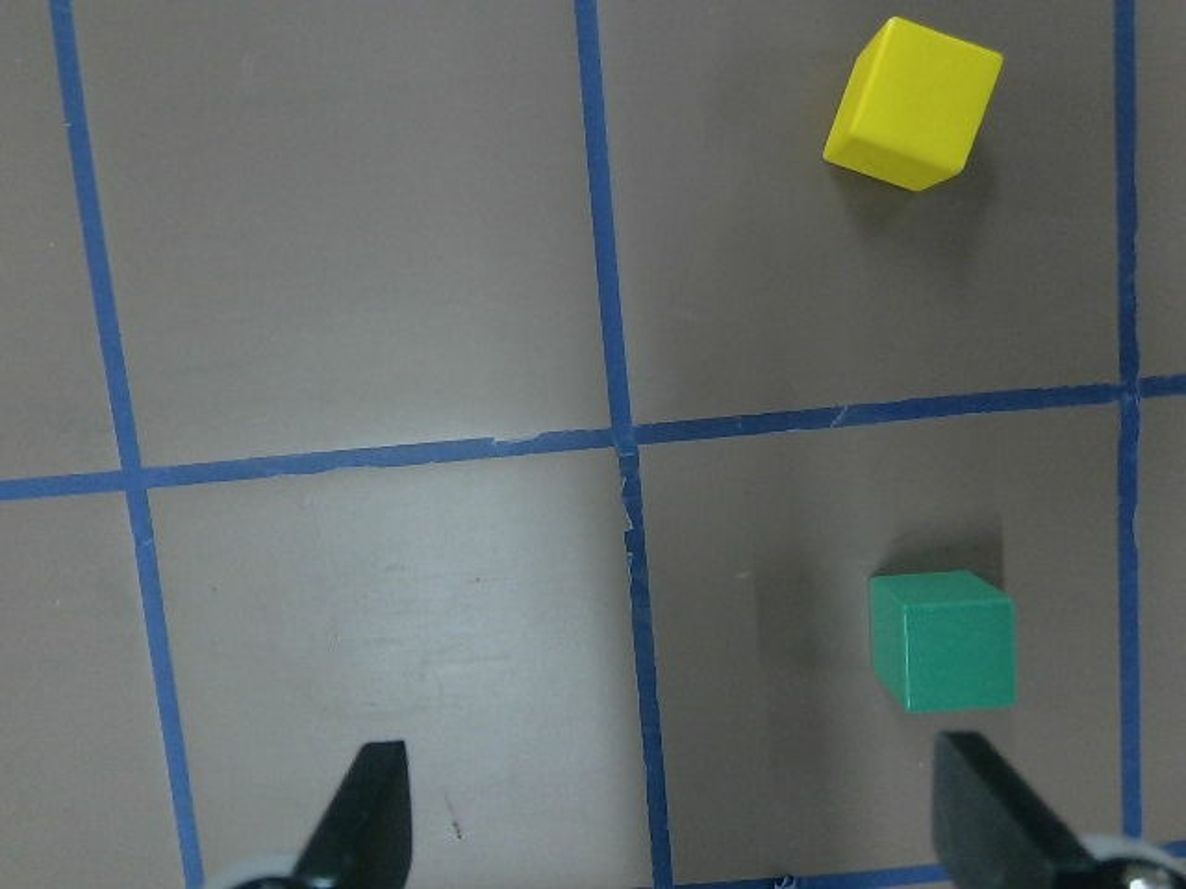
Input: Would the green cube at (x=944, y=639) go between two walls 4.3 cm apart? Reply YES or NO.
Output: NO
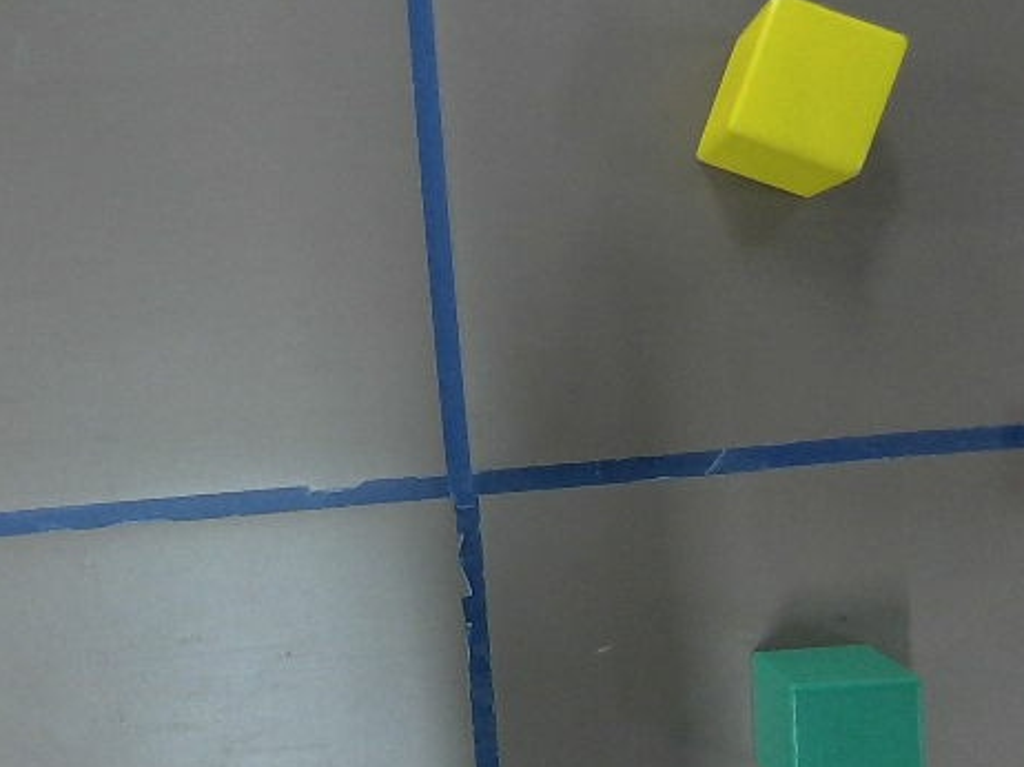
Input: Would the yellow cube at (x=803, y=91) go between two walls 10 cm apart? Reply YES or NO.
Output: YES
